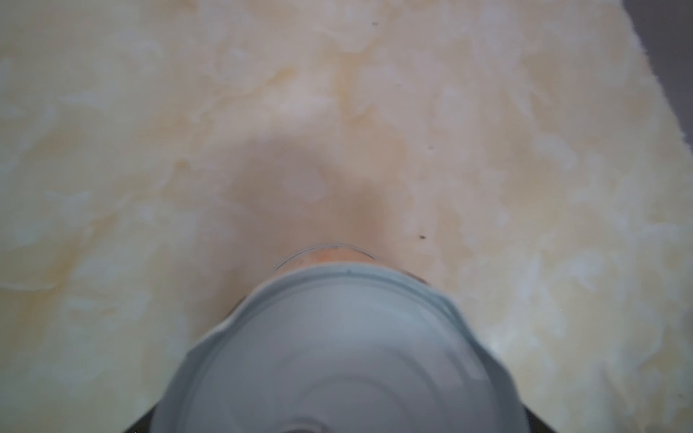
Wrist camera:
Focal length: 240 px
Query: Could you tell me how far apart the point at 344,95 and the point at 442,68 really are in centimeters? Use a full sentence.
Result: The point at 344,95 and the point at 442,68 sit about 5.3 cm from each other.
Query: Could you tell me how far apart the point at 565,28 and the point at 280,109 really are in centimeters? Use a full sentence.
Result: The point at 565,28 and the point at 280,109 sit about 16.1 cm from each other.
Query: Could you tell me how far apart the point at 185,286 and the point at 105,16 really are in centimeters? Use a full sentence.
Result: The point at 185,286 and the point at 105,16 sit about 12.4 cm from each other.
Query: At what distance from the camera does the point at 185,286 appear in centimeters? Use a full sentence.
Result: The camera sees the point at 185,286 at a depth of 10.5 cm.
Query: Could you check if the point at 344,95 is closer to the camera than 20 cm?
Result: Yes.
Query: Range to the point at 618,167 in centimeters? Use a full sentence.
Result: The distance from the camera to the point at 618,167 comes out to 12.8 cm.
